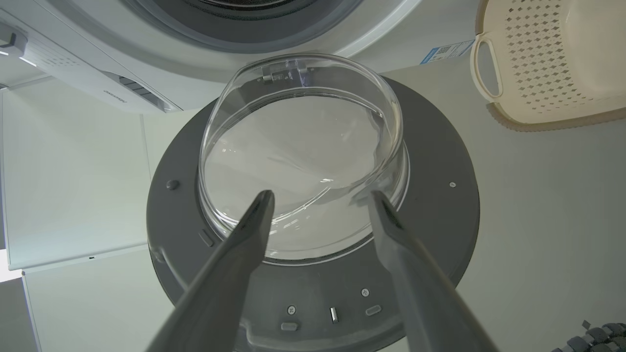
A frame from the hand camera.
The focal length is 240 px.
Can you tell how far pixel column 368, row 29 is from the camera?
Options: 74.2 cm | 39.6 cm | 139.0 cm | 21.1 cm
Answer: 39.6 cm
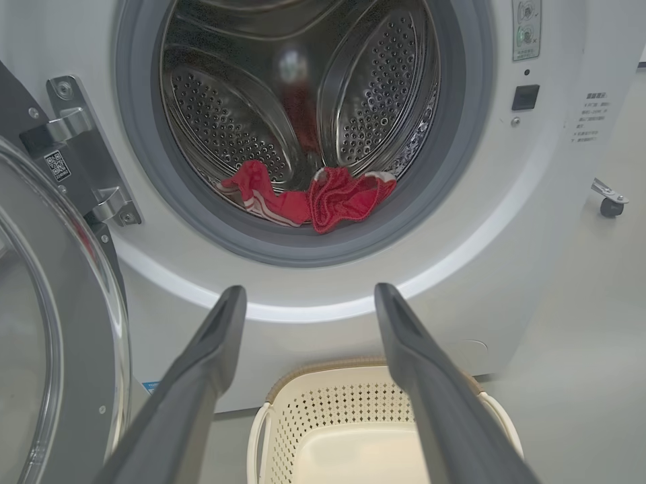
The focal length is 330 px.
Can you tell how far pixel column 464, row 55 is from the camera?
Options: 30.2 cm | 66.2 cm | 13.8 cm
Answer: 30.2 cm
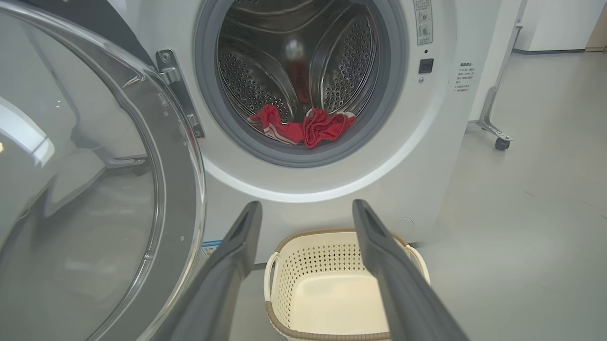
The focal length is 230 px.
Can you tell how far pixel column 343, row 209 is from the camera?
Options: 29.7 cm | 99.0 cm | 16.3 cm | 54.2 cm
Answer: 54.2 cm
